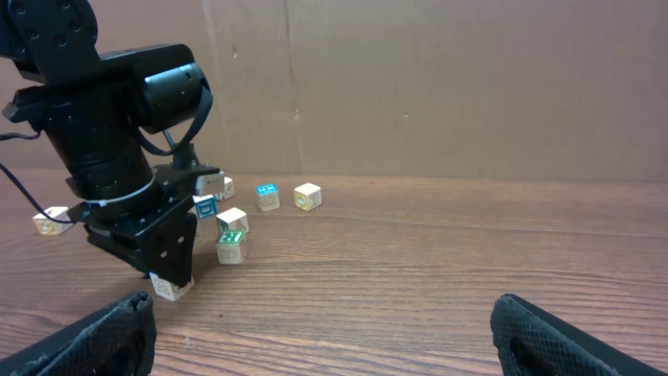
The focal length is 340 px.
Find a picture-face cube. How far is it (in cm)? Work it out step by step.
Pixel: (231, 240)
Edges: (231, 231), (231, 263)
Size in pixels = 263 - 231 = 32 px
Real size ≈ 3.9 cm
Depth = focal length × real size / size in pixels = 340 × 3.9 / 32 = 41.4 cm
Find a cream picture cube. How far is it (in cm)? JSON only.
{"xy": [168, 290], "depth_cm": 35.7}
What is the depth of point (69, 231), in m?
0.50
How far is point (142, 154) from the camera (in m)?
0.29
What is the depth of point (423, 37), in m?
0.52
